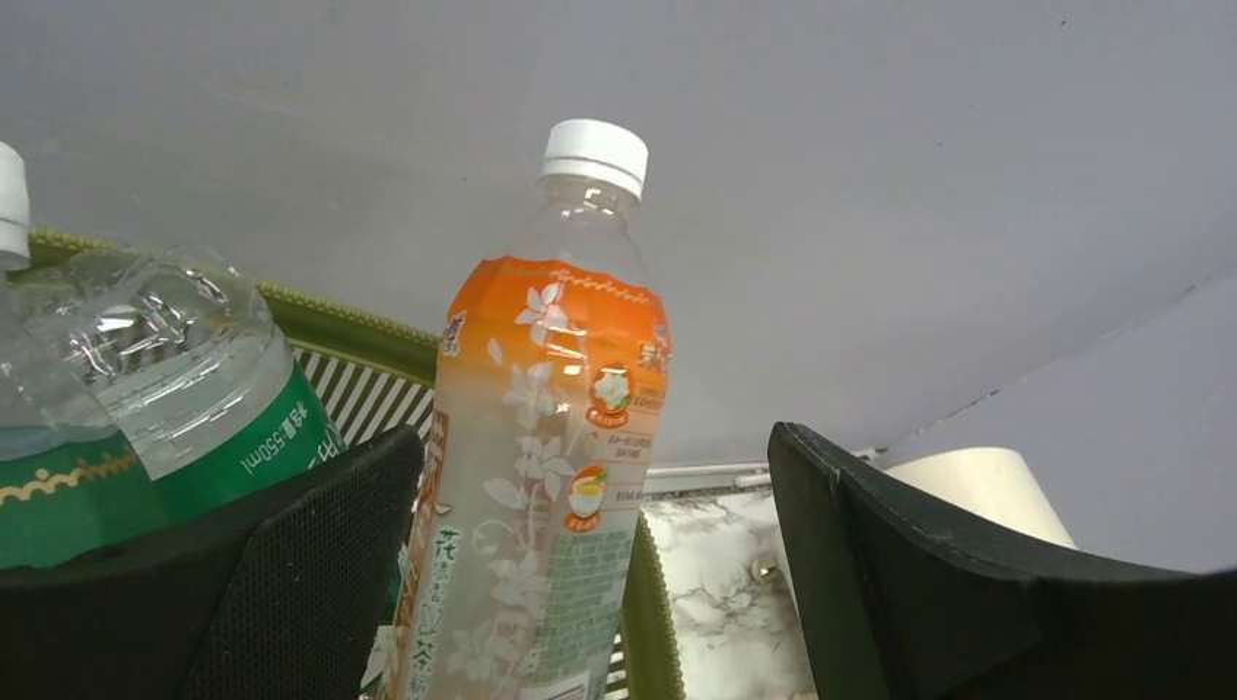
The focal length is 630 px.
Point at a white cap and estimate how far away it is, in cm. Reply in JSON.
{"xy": [594, 149], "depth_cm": 16.8}
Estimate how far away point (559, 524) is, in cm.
14.9
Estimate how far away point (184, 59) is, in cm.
18.2
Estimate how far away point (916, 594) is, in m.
0.079
